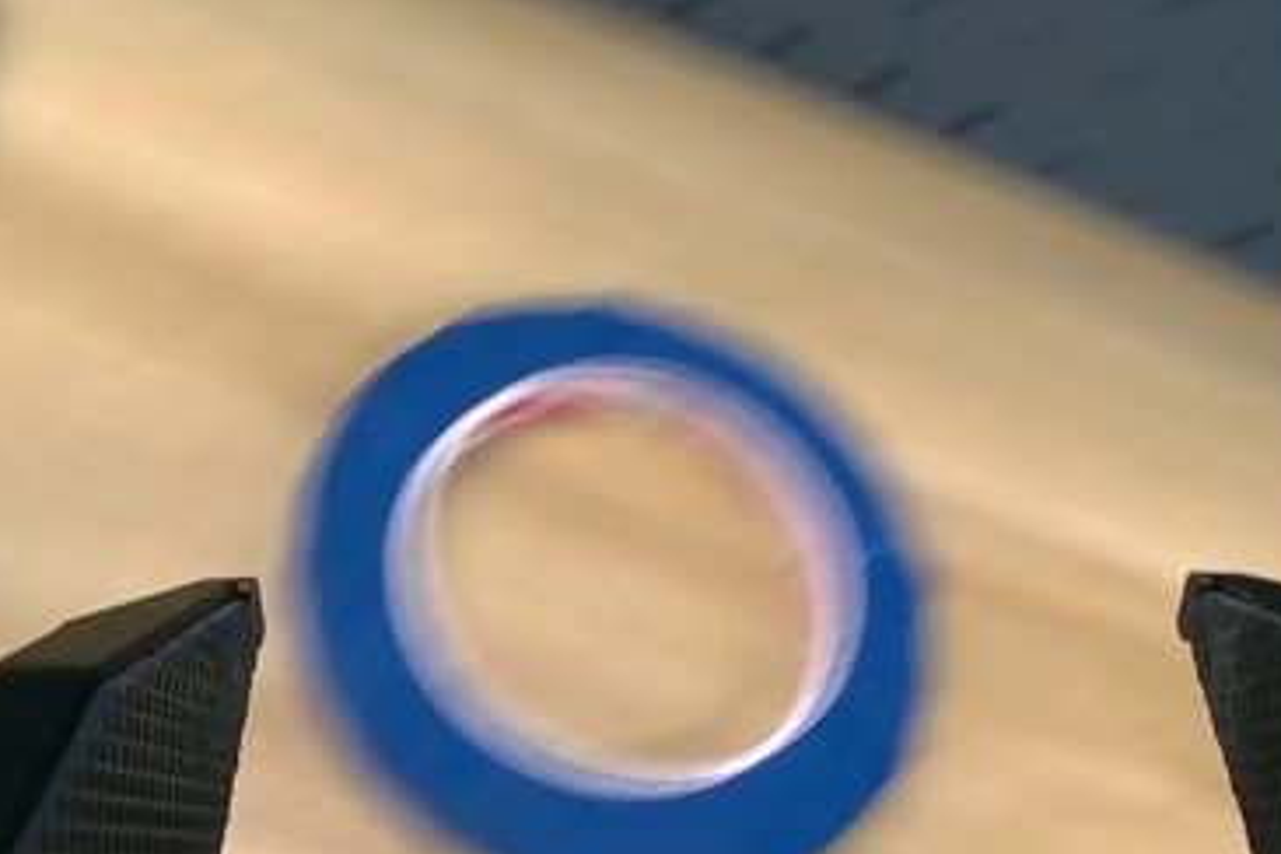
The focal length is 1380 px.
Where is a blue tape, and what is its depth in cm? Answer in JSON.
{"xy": [708, 834], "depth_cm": 23.0}
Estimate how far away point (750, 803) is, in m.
0.234
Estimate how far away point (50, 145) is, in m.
0.259
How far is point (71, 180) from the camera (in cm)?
25.7
